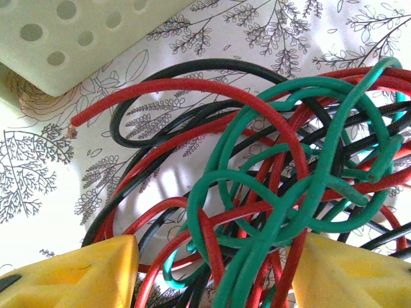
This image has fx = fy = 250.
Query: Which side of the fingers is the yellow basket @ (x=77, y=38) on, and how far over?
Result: 5.6cm to the left
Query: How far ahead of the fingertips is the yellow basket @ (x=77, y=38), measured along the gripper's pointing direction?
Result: 4.4cm
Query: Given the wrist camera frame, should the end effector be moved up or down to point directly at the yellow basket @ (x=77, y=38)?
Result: up
